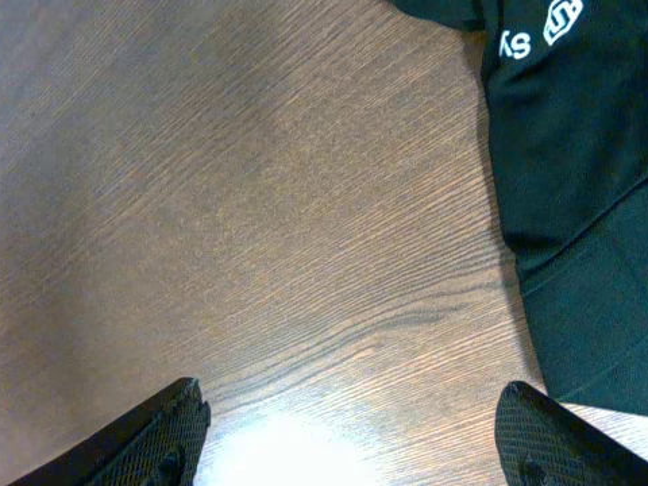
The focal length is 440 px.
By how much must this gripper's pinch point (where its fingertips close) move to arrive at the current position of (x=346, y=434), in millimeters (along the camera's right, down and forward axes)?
(11, 106, 228)

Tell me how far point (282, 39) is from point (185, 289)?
196 mm

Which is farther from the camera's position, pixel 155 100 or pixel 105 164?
pixel 105 164

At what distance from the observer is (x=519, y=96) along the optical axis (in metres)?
0.221

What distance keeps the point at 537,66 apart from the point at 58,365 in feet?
1.496

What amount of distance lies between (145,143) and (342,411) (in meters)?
0.246

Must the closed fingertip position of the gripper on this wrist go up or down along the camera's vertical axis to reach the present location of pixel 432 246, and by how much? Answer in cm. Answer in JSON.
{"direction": "up", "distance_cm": 3.2}

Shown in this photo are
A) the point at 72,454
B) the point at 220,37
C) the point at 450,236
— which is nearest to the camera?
the point at 72,454

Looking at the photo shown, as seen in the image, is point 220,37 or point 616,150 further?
point 220,37

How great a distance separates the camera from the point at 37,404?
44.2cm

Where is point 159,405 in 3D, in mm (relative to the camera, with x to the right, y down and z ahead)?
(-29, 29, 79)

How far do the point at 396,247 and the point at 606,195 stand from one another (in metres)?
0.121

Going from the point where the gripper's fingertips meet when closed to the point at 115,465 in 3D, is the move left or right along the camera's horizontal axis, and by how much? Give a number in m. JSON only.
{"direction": "left", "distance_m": 0.035}

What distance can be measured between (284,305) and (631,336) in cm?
21.5

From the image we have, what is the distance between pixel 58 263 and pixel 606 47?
42.8 cm

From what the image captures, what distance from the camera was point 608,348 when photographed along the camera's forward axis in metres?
0.225

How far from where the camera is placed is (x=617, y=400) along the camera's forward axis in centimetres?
24.4

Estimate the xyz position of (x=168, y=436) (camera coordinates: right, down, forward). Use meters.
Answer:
(-0.027, 0.034, 0.079)

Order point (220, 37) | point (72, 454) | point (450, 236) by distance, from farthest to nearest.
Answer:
1. point (220, 37)
2. point (450, 236)
3. point (72, 454)

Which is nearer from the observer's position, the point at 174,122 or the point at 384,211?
the point at 384,211

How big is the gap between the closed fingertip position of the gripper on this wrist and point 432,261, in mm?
191

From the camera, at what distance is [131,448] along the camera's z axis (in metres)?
0.067

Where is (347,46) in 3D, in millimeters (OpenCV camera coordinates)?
(15, -120, 265)

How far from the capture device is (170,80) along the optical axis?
1.031 feet

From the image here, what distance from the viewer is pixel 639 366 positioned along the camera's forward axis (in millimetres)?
235

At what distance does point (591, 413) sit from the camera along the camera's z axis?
258mm

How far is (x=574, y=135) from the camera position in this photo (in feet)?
0.714
